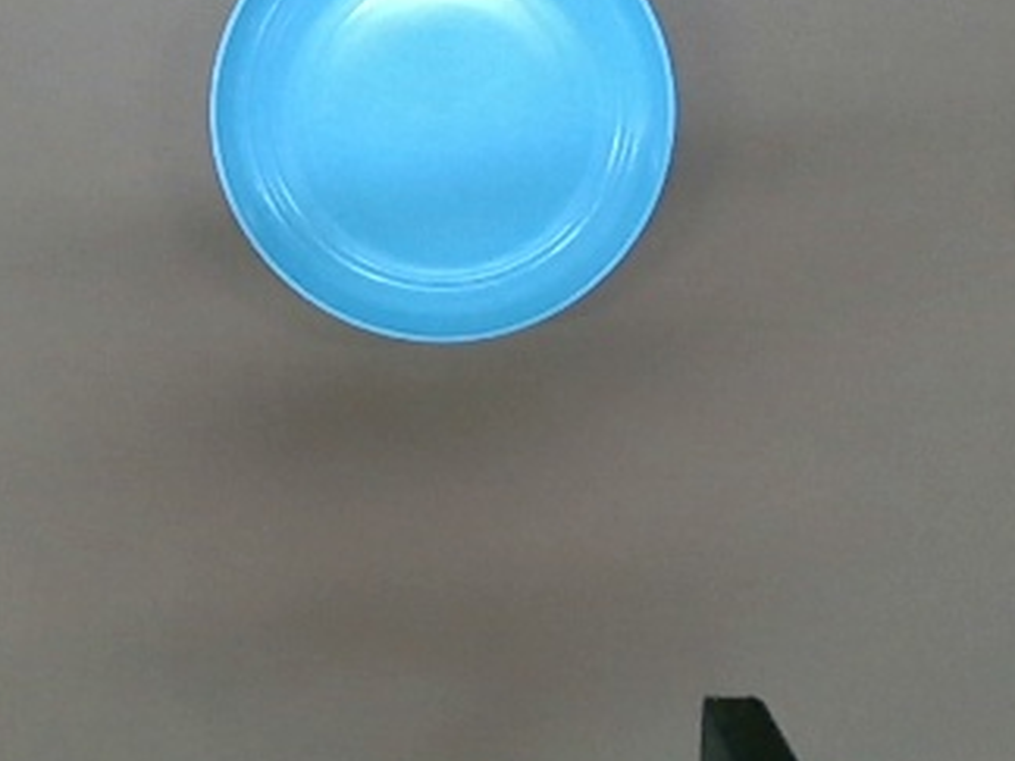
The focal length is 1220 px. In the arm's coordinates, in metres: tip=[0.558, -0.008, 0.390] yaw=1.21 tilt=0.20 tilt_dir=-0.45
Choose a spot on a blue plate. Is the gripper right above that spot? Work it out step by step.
Blue plate: at (446, 101)
Where the gripper would land: (412, 158)
Error right in the image ≈ 0.016 m
Error up in the image ≈ 0.024 m
Image right, in the arm's axes = (cos(yaw), sin(yaw)) = (cos(1.21), sin(1.21)) = (0.353, 0.936)
Image up, in the arm's axes = (-sin(yaw), cos(yaw)) = (-0.936, 0.353)
Move = error right · image right + error up · image up = 0.016 · (0.353, 0.936) + 0.024 · (-0.936, 0.353) = (-0.017, 0.023) m
Target = tip + move = (0.558, -0.008) + (-0.017, 0.023) = (0.541, 0.015) m
Distance to move = √((-0.017)² + 0.023²) = 0.029 m
Lined up (within 0.02 m)? 0.029 ≥ 0.02, so no
